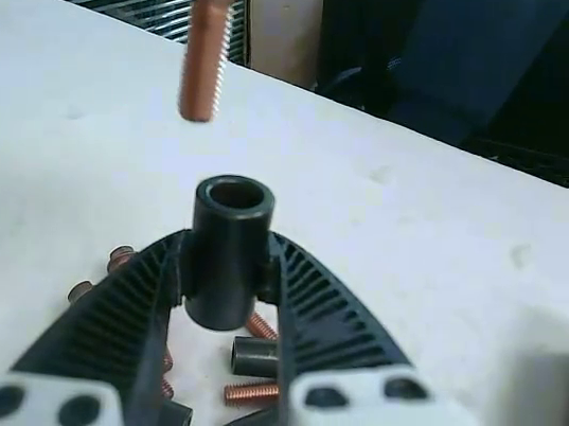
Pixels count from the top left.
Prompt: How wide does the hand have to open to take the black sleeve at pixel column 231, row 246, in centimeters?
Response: 2.0 cm.

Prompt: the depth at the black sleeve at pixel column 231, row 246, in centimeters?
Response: 11.6 cm.

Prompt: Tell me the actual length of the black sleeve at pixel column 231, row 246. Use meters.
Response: 0.042 m.

